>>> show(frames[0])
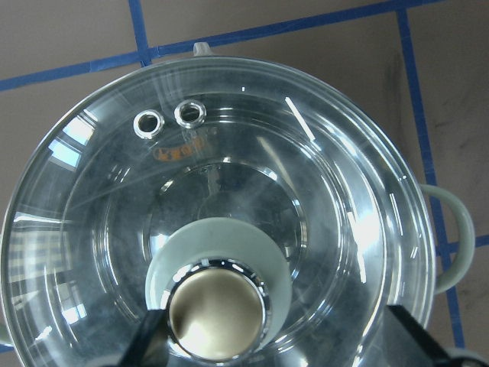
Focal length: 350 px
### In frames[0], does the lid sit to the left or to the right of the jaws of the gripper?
left

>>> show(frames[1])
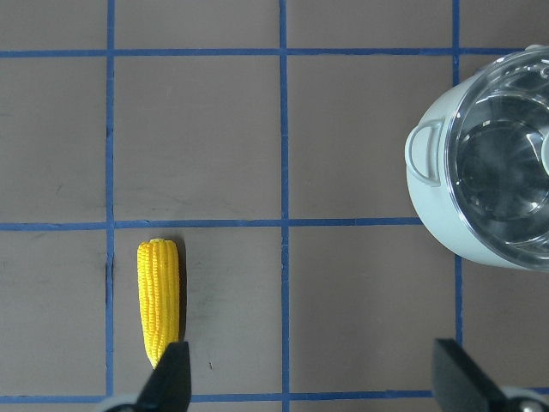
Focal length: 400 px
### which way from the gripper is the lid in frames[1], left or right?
right

